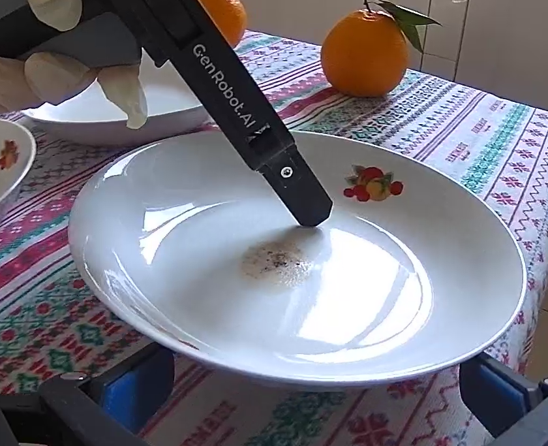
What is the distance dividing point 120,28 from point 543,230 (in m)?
0.265

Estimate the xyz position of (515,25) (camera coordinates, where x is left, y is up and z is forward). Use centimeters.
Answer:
(-50.6, 42.9, 88.6)

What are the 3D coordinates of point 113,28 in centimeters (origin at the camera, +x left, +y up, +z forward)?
(6.8, 8.1, 18.4)

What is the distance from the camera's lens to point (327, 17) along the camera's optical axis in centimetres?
116.0

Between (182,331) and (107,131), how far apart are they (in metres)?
0.202

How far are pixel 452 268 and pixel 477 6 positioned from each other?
0.964 m

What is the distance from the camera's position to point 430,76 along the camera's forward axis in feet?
1.636

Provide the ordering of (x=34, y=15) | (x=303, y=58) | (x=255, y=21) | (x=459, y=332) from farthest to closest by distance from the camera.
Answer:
(x=255, y=21)
(x=303, y=58)
(x=34, y=15)
(x=459, y=332)

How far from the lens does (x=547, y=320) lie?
3.073ft

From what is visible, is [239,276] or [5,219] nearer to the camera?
[239,276]

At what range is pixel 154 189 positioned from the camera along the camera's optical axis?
19.8 cm

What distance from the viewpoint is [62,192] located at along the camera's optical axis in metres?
0.290

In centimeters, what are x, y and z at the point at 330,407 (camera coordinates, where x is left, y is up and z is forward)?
(-2.0, -6.9, 17.2)

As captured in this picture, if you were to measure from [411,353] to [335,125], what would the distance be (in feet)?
0.877

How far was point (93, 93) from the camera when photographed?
1.350 feet

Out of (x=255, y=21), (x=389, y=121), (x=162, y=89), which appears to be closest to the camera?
(x=389, y=121)

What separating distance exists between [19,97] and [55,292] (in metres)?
0.092

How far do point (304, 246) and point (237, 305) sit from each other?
0.041 meters

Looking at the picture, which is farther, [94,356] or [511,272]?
[94,356]

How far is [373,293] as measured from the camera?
17.1 cm

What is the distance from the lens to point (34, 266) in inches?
9.08

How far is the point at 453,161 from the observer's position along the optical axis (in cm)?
33.8
